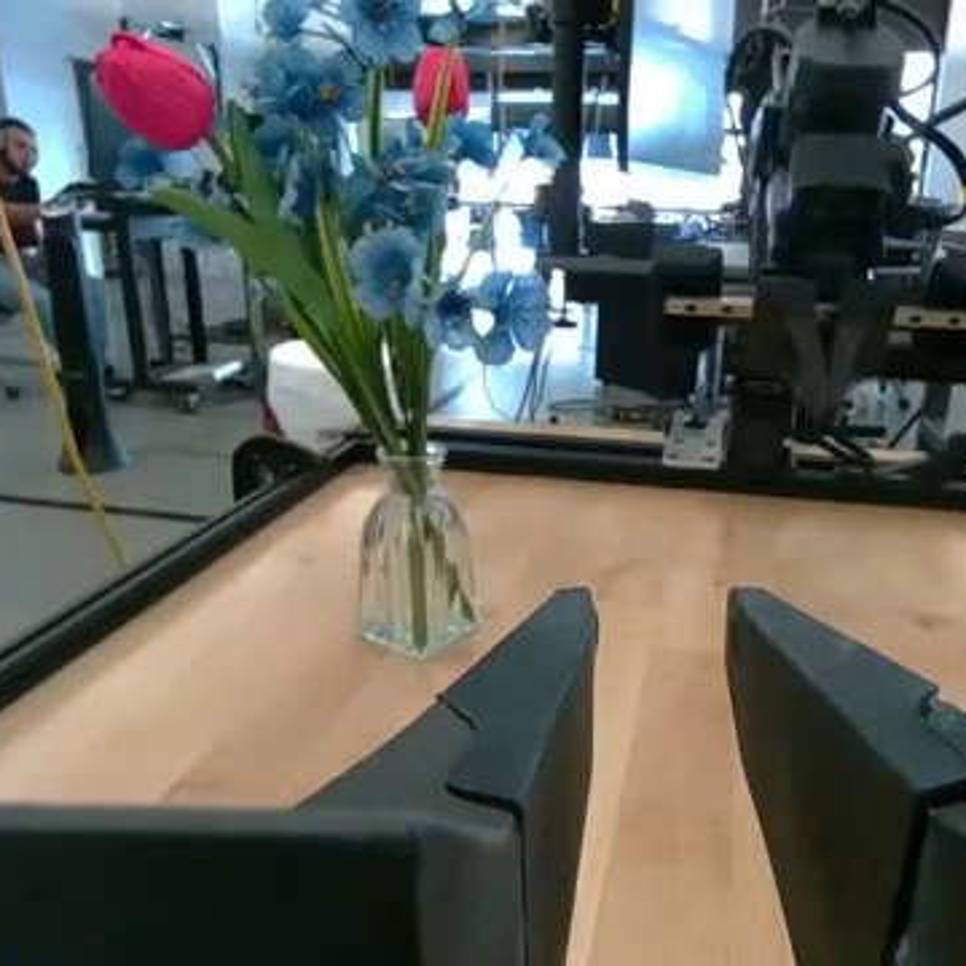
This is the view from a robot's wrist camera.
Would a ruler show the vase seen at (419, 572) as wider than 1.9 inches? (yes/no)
Yes
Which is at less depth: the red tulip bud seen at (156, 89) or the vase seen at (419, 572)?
The red tulip bud
